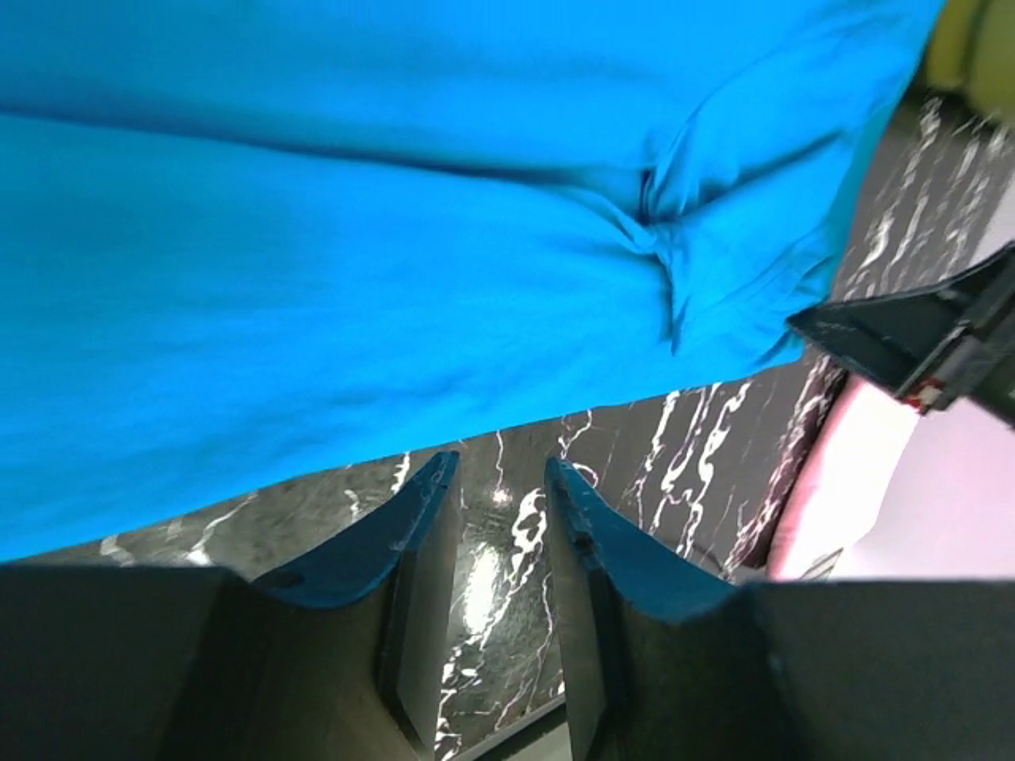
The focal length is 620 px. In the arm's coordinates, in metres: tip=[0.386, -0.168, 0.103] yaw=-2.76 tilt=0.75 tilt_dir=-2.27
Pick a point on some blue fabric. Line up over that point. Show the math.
Blue fabric: pixel (314, 233)
Going straight down, the gripper lands at: (344, 344)
Offset right in the image: about -0.004 m
Offset up in the image: about 0.037 m
Image right, in the arm's axes = (cos(yaw), sin(yaw)) = (cos(-2.76), sin(-2.76)) = (-0.928, -0.372)
Image up, in the arm's axes = (-sin(yaw), cos(yaw)) = (0.372, -0.928)
Move = offset right * image right + offset up * image up = -0.004 * (-0.928, -0.372) + 0.037 * (0.372, -0.928) = (0.017, -0.033) m
Goal = tip + move = (0.386, -0.168) + (0.017, -0.033) = (0.403, -0.201) m
Length of the move = sqrt(0.017^2 + (-0.033)^2) = 0.037 m
Lined up before moving (within 0.02 m)? 0.037 >= 0.02, so no
